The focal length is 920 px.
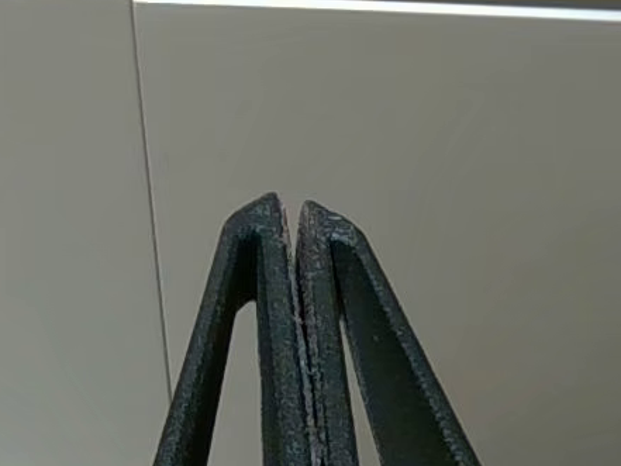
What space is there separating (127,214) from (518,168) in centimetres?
13.1

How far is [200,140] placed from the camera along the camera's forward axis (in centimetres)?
29.3

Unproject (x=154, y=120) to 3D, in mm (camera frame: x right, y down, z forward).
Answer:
(-50, -36, 289)

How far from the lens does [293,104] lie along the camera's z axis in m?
0.284

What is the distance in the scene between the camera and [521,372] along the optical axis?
0.367 meters

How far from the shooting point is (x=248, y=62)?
0.901ft

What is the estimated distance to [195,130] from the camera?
0.291 metres

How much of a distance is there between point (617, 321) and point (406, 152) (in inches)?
4.37

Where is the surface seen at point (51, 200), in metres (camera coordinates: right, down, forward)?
(-0.091, -0.011, 0.313)

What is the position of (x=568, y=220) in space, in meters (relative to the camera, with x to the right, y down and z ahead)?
(0.084, -0.004, 0.312)

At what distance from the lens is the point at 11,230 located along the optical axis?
323mm

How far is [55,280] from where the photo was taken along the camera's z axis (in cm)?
34.1

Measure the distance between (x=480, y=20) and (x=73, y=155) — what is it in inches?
5.31

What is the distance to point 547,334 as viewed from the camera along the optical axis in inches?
13.79

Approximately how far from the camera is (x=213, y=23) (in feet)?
0.873
